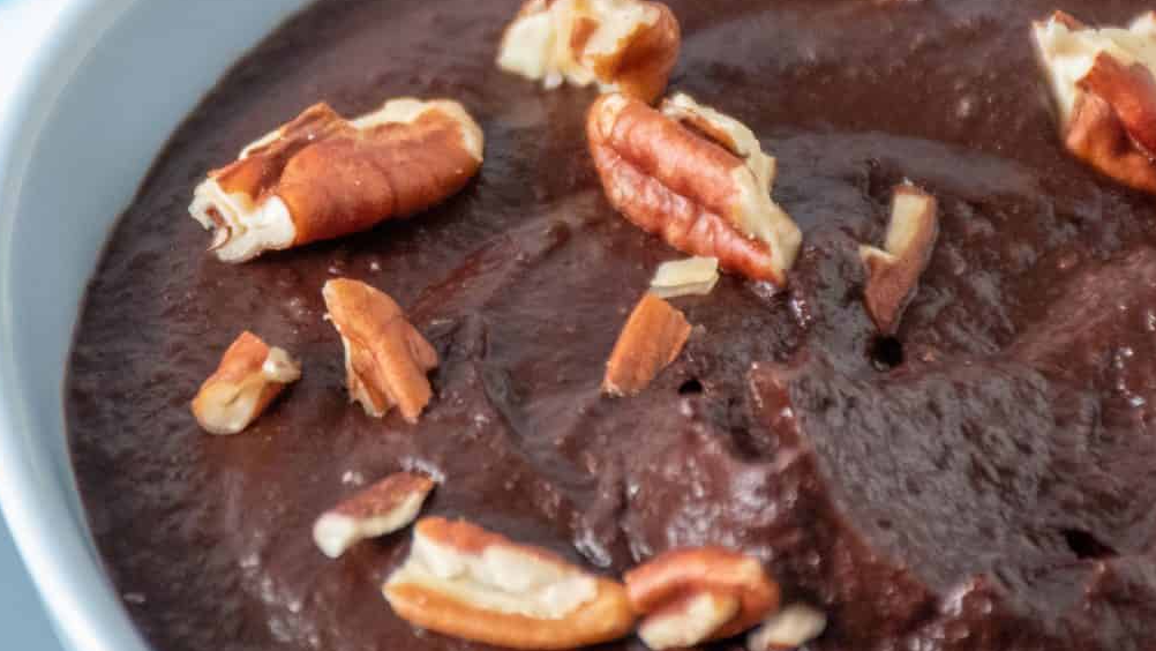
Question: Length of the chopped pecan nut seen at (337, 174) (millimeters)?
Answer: 16 millimetres

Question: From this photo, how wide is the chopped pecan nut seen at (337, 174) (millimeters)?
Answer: 7 millimetres

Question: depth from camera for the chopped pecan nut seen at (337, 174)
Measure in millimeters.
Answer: 214 millimetres

